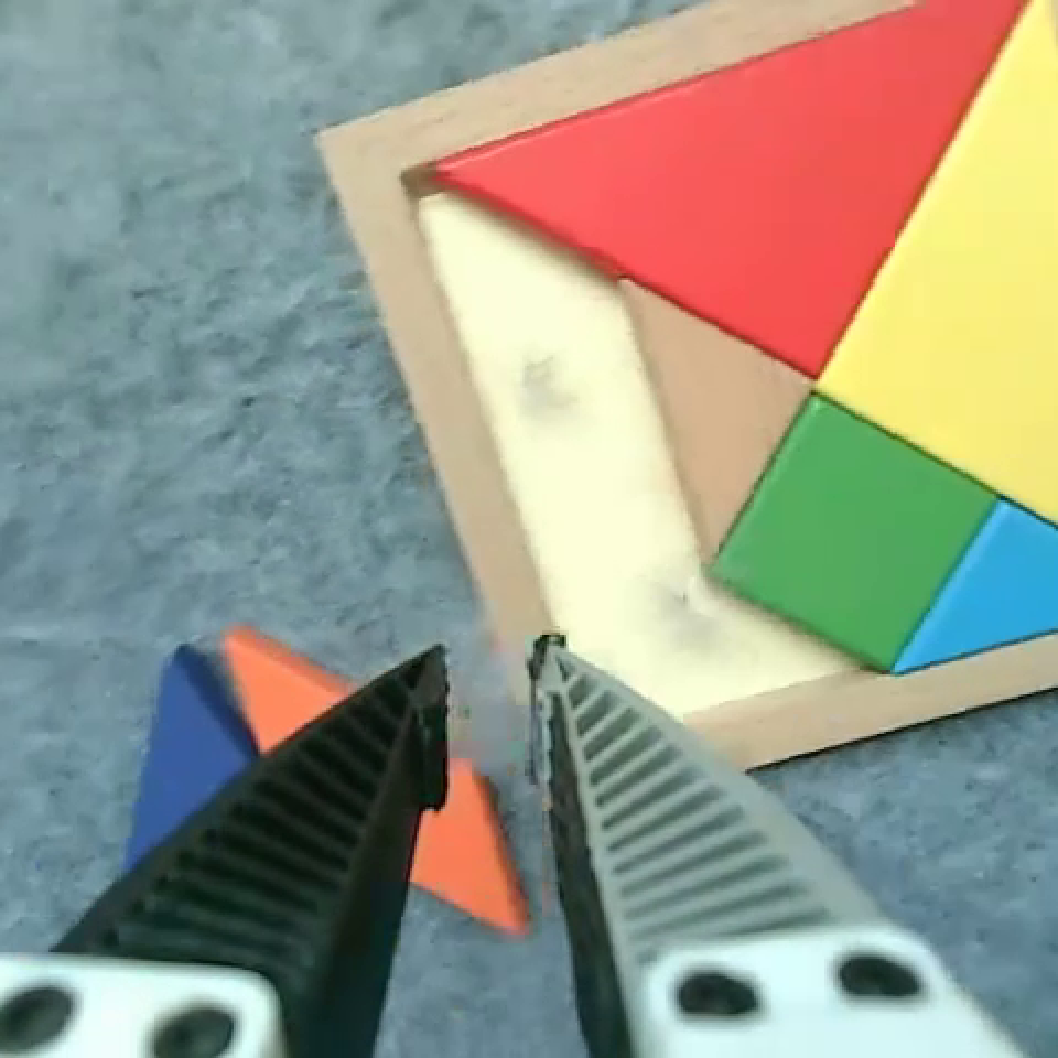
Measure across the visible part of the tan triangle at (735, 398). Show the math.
True size: about 2.3 cm
Edge pixels: (664, 420), (805, 378)
Apparent size = sqrt((805 - 664)^2 + (420 - 378)^2) = 147 px
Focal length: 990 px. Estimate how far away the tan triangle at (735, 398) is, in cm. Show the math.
Depth = focal length * true size / apparent size = 990 * 2.3 / 147 = 15.5 cm
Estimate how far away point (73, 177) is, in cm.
16.3
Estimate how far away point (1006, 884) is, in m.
0.18
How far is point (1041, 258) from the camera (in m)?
0.16
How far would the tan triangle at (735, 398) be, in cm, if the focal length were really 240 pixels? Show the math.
Depth = focal length * true size / apparent size = 240 * 2.3 / 147 = 3.8 cm
